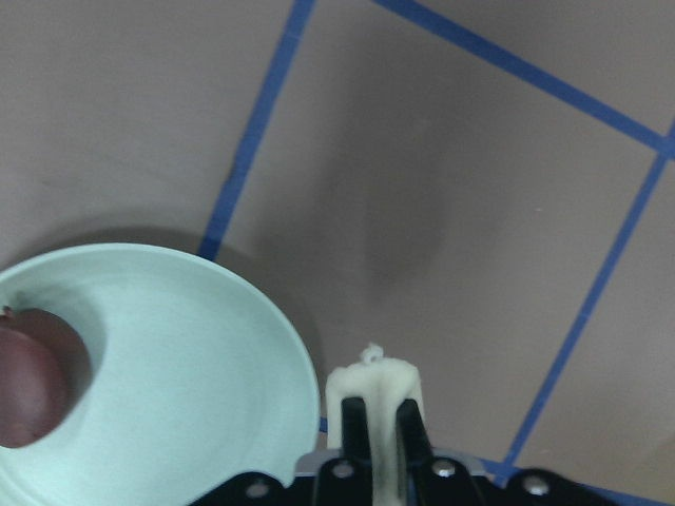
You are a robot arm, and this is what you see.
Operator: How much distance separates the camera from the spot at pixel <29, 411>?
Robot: roughly 8.8 inches
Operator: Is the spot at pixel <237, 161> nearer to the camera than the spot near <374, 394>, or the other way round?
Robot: the spot near <374, 394>
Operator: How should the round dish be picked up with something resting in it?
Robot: Keep it level, grip the rim
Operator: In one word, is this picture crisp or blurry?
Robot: Blurry
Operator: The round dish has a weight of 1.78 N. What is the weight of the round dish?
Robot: 1.78 N
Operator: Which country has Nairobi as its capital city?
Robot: Kenya
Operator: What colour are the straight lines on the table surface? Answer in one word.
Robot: Blue
